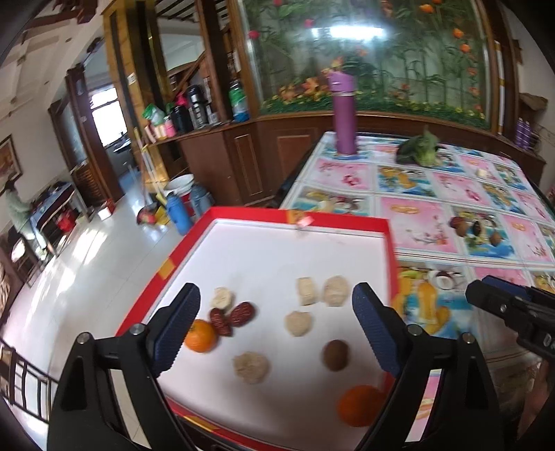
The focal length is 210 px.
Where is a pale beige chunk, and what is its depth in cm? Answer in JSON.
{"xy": [336, 287], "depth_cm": 18.9}
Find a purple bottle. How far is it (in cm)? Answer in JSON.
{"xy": [342, 83], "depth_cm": 40.7}
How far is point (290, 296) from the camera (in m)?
0.21
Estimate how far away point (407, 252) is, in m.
0.24
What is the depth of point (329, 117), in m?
1.17
